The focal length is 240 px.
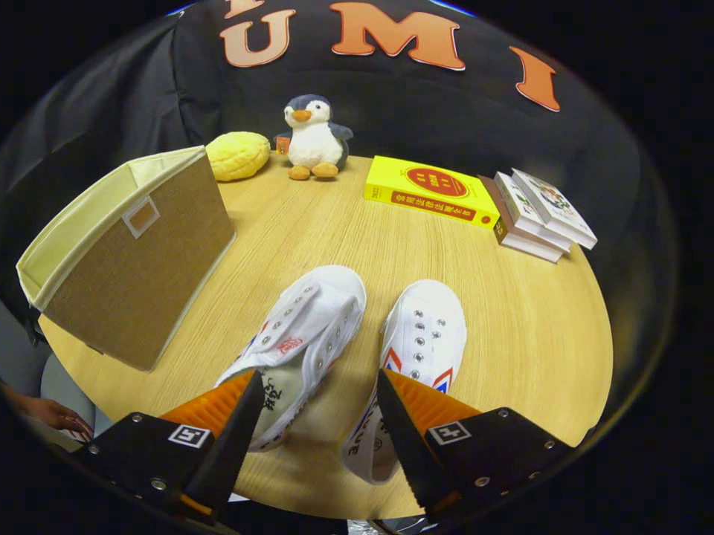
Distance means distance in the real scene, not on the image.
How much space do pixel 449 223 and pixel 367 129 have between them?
44.4 cm

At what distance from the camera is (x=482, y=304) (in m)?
0.30

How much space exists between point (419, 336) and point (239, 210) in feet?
1.24

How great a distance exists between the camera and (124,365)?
6.79 inches

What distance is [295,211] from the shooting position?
1.311 ft

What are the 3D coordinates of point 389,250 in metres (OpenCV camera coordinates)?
(0.047, -0.029, 0.350)

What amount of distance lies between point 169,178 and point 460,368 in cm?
38.5

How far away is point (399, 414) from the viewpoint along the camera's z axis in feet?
0.31

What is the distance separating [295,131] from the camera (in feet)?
1.41

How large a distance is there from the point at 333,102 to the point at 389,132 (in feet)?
0.64

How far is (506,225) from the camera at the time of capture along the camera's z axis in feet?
1.23

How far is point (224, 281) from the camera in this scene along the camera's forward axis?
28.3 centimetres

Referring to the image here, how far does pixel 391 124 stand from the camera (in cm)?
58.1

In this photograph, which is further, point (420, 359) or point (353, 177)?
point (353, 177)

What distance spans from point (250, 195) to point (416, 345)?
1.391 ft

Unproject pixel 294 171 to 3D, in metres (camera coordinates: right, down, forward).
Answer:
(-0.122, -0.233, 0.462)

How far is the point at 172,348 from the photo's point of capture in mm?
208

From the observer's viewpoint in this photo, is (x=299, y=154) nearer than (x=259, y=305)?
No

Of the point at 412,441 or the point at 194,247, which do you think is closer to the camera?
the point at 412,441

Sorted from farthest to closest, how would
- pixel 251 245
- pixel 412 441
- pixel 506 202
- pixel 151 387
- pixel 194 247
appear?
pixel 506 202
pixel 251 245
pixel 194 247
pixel 151 387
pixel 412 441

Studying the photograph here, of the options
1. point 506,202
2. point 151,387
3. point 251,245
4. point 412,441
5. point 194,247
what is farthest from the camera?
point 506,202

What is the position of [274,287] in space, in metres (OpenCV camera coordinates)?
(-0.100, 0.027, 0.285)

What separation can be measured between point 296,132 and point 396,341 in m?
0.49
